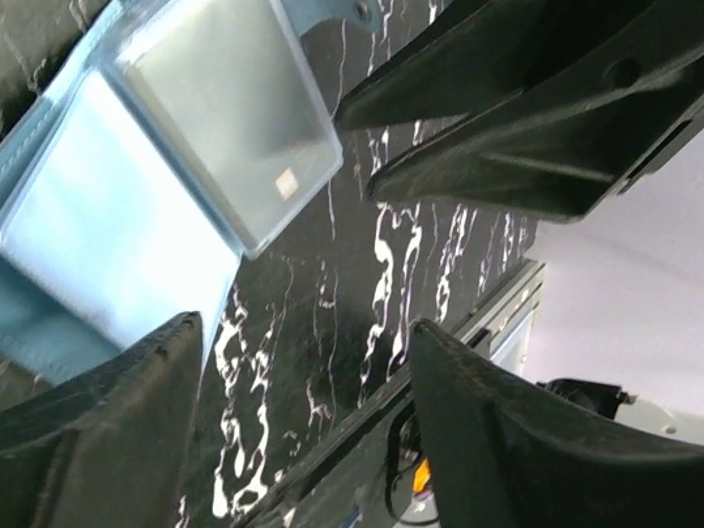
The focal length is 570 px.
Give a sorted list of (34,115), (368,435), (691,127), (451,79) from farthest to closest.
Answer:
1. (368,435)
2. (451,79)
3. (691,127)
4. (34,115)

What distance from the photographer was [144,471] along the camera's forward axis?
0.095 metres

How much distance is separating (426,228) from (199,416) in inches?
8.66

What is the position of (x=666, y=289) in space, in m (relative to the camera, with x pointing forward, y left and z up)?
(0.672, -0.361, -0.029)

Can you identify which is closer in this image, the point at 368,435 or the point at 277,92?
the point at 277,92

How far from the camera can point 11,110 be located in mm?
144

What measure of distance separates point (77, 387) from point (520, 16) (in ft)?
0.577

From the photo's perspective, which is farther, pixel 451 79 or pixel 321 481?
pixel 321 481

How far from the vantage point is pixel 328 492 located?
0.376 metres

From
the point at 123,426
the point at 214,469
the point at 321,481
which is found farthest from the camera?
the point at 321,481

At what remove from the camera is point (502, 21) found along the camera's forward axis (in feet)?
0.625

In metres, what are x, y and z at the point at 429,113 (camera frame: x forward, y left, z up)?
(0.217, -0.029, 0.057)

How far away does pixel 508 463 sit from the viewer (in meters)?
0.075

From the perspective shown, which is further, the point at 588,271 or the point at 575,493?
the point at 588,271

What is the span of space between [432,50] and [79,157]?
4.64 inches

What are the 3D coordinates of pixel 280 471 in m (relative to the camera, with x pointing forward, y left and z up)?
(0.310, 0.040, -0.114)

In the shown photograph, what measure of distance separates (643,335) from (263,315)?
1.946 feet

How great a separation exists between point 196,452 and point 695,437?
349mm

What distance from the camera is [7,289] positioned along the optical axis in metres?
0.135

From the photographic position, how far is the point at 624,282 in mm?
694

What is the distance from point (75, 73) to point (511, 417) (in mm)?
137

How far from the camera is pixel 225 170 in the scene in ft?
0.620

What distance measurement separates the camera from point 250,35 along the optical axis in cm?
17.9
